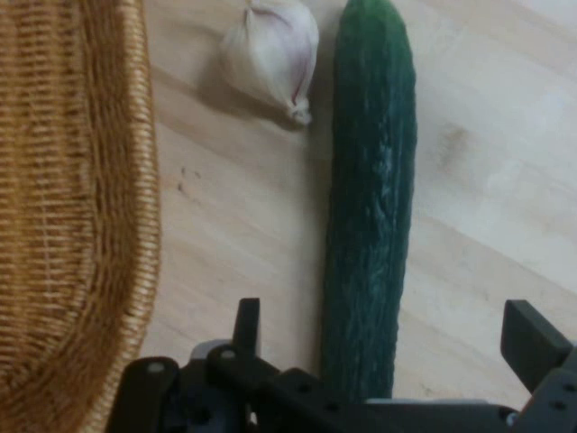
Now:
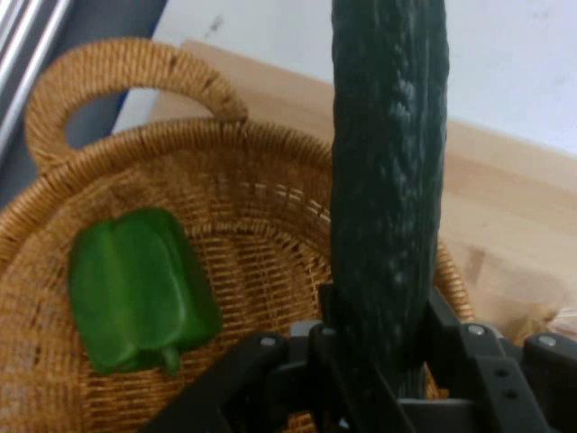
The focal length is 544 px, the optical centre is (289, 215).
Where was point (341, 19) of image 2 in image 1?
moved
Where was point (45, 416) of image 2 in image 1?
out of view
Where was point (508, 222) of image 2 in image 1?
out of view
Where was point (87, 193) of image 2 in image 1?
out of view
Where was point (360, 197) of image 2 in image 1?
moved
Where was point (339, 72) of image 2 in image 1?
moved
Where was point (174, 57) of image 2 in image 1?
out of view
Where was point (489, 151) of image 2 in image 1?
out of view
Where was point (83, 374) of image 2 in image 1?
out of view
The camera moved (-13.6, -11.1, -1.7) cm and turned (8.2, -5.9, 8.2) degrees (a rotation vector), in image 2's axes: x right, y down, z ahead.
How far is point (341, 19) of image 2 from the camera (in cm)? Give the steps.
In image 1: it moved, so can't triangulate
Depth ≈ 13.7 cm
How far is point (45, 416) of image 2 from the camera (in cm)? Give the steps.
In image 1: out of view, so can't triangulate
Depth ≈ 30.5 cm
